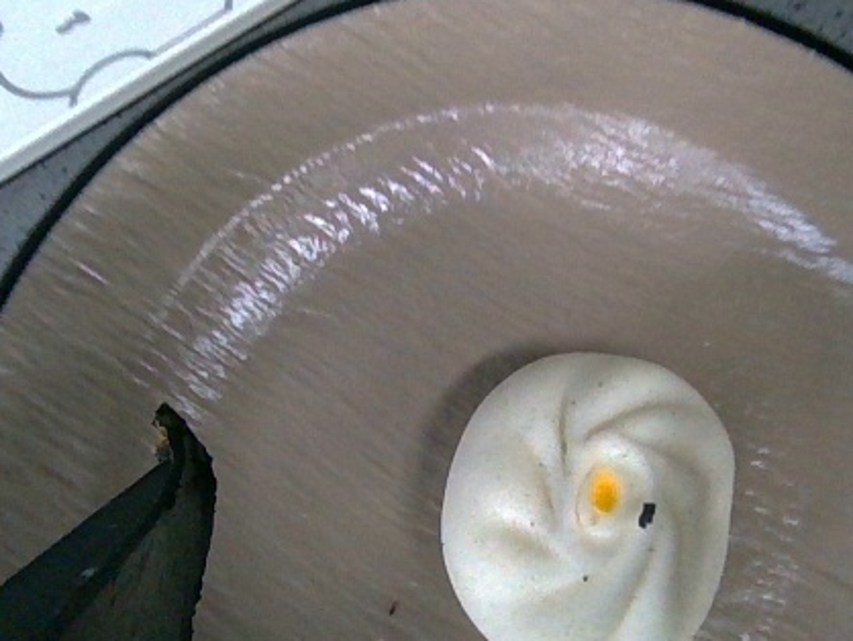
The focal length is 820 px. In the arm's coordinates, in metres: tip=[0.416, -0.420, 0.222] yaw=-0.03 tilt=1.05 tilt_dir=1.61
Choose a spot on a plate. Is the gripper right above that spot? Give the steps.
Plate: at (443, 188)
Where the gripper would land: (542, 548)
Offset right in the image ≈ -0.020 m
Offset up in the image ≈ 0.083 m
Image right, in the arm's axes = (cos(yaw), sin(yaw)) = (cos(-0.03), sin(-0.03)) = (1.000, -0.030)
Image up, in the arm's axes = (-sin(yaw), cos(yaw)) = (0.030, 1.000)
Move = offset right * image right + offset up * image up = -0.020 * (1.000, -0.030) + 0.083 * (0.030, 1.000) = (-0.018, 0.084) m
Target = tip + move = (0.416, -0.420) + (-0.018, 0.084) = (0.398, -0.336) m
Length of the move = sqrt((-0.018)^2 + 0.084^2) = 0.086 m
Lined up (within 0.02 m)? 0.086 >= 0.02, so no
